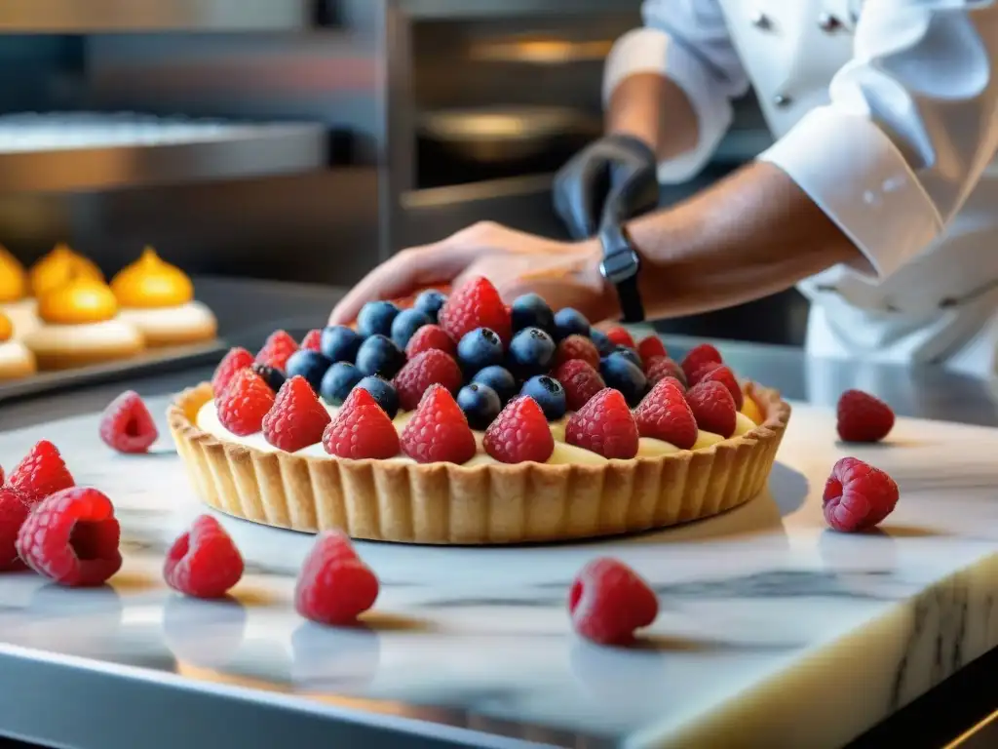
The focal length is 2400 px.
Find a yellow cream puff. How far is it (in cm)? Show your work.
Pixel: (81, 327)
Edges: (29, 333), (137, 330)
Apparent span = √((137 - 29)² + (333 - 330)²) = 108 px
Real span ≈ 5.6 cm
Distance = focal length · real span / apparent span = 2400 · 5.6 / 108 = 124.4 cm
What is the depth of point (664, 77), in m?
1.297
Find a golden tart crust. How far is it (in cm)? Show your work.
Pixel: (477, 488)
Edges: (193, 483), (761, 488)
Apparent span = √((761 - 193)² + (488 - 483)²) = 568 px
Real span ≈ 20.0 cm
Distance = focal length · real span / apparent span = 2400 · 20.0 / 568 = 84.5 cm
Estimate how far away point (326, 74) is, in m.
1.441
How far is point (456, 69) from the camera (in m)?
1.613
